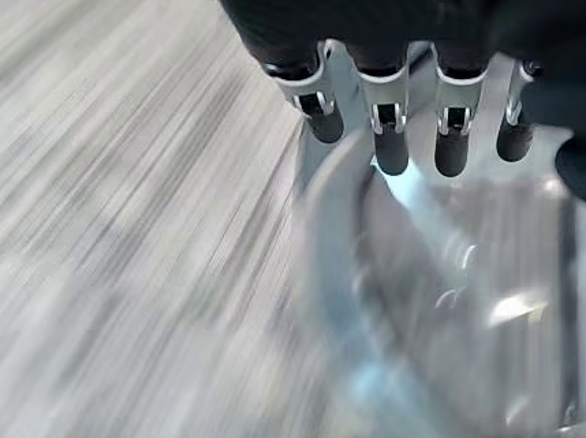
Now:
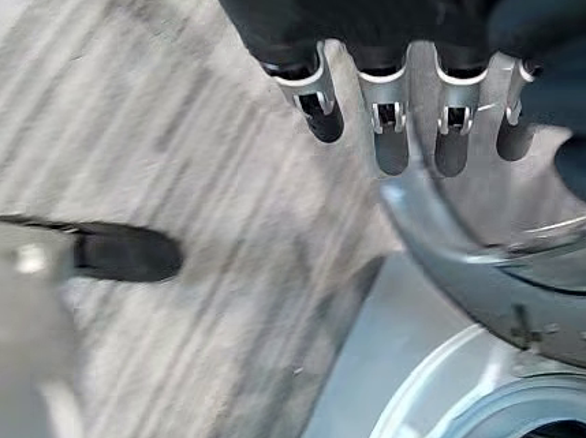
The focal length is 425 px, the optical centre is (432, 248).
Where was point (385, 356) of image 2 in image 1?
out of view
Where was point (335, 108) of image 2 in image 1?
on the gripper
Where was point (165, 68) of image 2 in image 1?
[47, 305]
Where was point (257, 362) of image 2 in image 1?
out of view
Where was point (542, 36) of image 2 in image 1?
on the gripper
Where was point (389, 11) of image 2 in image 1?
on the gripper
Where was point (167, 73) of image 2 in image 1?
[49, 310]
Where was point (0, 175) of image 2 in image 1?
out of view
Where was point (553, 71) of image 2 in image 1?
on the gripper
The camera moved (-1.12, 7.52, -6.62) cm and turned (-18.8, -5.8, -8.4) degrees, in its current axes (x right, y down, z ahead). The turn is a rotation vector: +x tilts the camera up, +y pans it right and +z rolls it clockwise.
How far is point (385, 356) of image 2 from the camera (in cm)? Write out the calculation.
Same point in image 1: out of view, so can't triangulate
Depth ≈ 53.5 cm
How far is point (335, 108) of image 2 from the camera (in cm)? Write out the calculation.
Same point in image 1: it moves with the camera, so can't triangulate
Depth ≈ 16.2 cm
